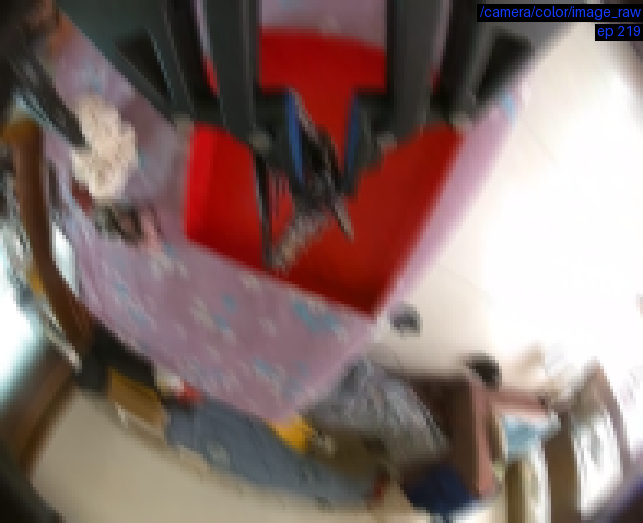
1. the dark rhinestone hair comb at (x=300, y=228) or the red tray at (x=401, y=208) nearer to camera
the dark rhinestone hair comb
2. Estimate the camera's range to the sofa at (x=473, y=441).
around 92.1 cm
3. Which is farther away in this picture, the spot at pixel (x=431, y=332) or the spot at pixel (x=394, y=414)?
the spot at pixel (x=431, y=332)
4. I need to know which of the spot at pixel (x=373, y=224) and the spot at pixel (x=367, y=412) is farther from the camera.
the spot at pixel (x=367, y=412)
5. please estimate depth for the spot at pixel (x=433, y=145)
around 18.7 cm
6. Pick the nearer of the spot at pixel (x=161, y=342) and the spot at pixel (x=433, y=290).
the spot at pixel (x=161, y=342)
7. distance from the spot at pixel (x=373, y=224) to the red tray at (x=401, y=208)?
around 3.1 cm
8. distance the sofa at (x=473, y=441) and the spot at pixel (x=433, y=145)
around 160.3 cm
